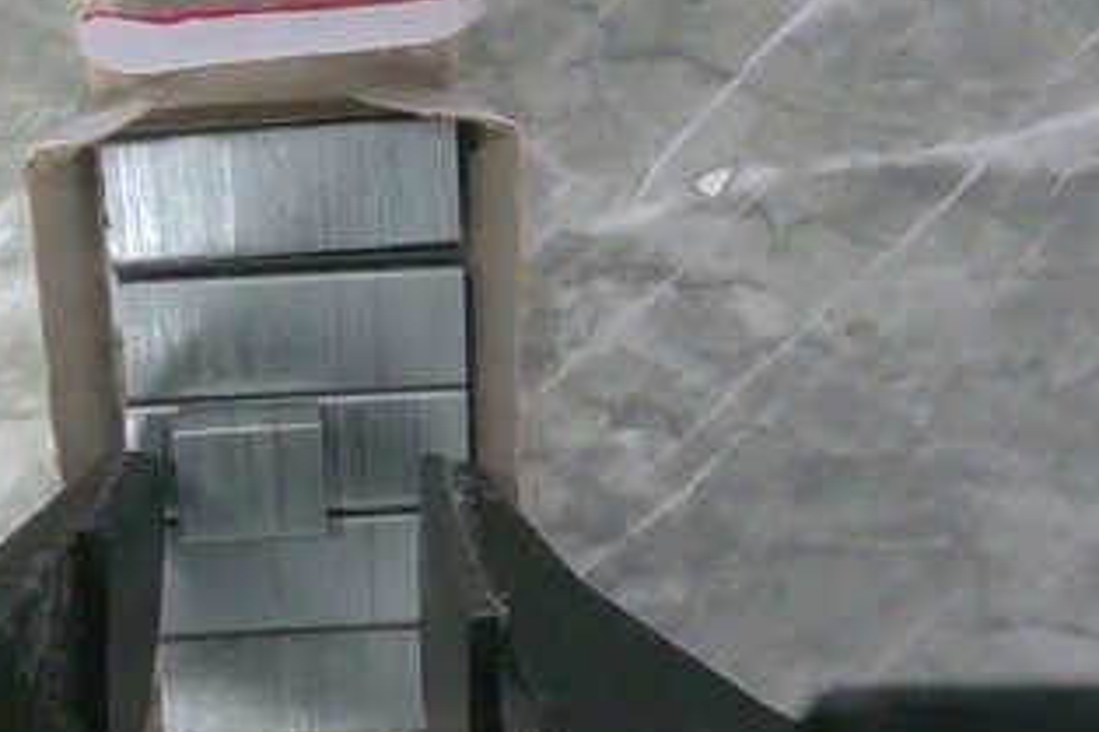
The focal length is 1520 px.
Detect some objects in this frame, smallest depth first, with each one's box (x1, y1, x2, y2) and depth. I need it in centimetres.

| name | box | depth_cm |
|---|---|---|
| silver metal block | [98, 119, 462, 266] | 14.9 |
| silver metal block | [112, 266, 469, 403] | 15.3 |
| silver metal block | [172, 403, 329, 543] | 15.6 |
| silver metal block | [161, 515, 420, 637] | 16.1 |

